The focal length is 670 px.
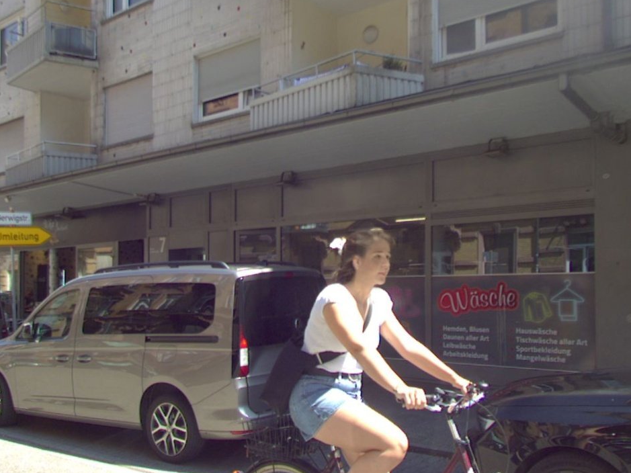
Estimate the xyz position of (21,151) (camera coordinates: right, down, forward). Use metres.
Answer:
(-7.57, -2.13, 16.77)

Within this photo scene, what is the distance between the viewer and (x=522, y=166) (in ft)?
31.0

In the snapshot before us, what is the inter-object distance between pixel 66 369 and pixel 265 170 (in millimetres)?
5678

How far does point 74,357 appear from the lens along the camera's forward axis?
6633 mm

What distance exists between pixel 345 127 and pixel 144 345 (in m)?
4.35

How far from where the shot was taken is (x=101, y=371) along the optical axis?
6.23 metres

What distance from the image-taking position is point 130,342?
6246mm

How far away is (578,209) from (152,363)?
19.2ft

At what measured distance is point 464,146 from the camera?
32.6ft

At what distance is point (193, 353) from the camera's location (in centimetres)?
573

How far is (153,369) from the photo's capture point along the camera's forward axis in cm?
599

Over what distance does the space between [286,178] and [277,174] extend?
17 centimetres

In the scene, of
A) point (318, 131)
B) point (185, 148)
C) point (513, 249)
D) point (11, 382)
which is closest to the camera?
point (11, 382)

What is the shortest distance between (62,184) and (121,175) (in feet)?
5.15

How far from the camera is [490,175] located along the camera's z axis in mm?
9687

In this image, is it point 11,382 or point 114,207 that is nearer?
point 11,382

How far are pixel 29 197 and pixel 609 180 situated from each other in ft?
37.3

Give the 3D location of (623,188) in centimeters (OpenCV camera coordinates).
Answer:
(374, -56, 860)

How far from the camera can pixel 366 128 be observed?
918 cm

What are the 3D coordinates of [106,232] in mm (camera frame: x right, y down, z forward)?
(-4726, -104, 14778)

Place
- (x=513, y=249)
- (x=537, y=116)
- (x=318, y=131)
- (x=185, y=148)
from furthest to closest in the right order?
(x=513, y=249) → (x=185, y=148) → (x=318, y=131) → (x=537, y=116)

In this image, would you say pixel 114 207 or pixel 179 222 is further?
pixel 114 207

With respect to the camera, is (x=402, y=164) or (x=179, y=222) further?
(x=179, y=222)
